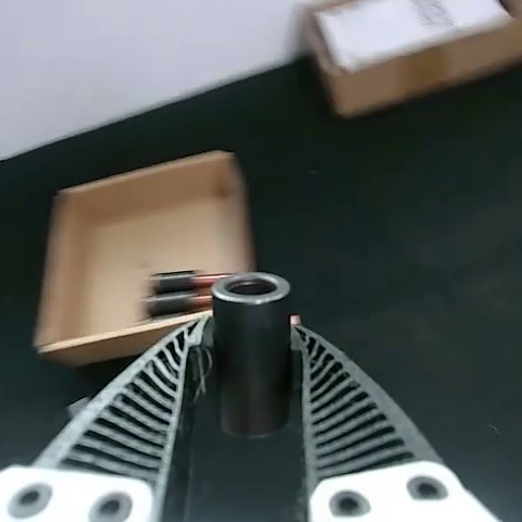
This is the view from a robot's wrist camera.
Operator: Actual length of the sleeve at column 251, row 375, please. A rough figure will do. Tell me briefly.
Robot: close to 4cm
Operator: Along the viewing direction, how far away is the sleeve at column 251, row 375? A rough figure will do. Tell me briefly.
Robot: Roughly 12cm.
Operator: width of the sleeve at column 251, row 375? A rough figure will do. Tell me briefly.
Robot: About 2cm, judging by the image.
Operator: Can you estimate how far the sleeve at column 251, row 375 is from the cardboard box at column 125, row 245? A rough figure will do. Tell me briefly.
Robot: Just about 37cm.
